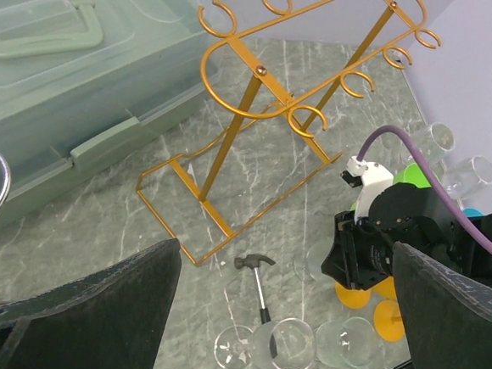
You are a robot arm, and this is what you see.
(1) how far is the rack seen at (287, 103) away from the gripper tips
I need it in metres.
Solution: 0.188 m
(2) how far is the hammer away from the gripper tips
I need it in metres.
Solution: 0.448 m
